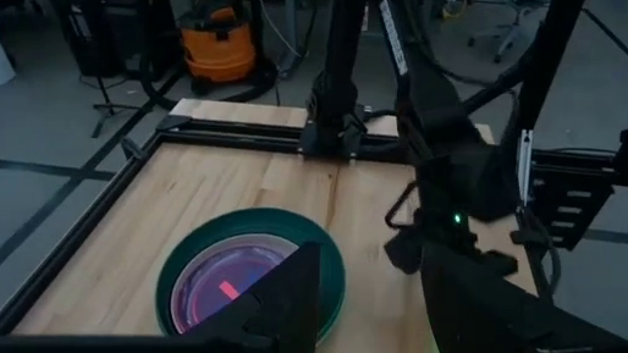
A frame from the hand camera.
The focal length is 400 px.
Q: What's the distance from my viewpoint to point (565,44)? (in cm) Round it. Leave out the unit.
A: 61
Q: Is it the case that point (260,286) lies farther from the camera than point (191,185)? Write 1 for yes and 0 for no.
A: 0
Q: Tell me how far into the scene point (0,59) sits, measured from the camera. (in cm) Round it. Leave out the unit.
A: 298
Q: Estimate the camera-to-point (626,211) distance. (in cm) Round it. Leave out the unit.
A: 189
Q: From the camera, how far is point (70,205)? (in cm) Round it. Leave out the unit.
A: 201
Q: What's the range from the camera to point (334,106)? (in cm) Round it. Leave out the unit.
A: 77
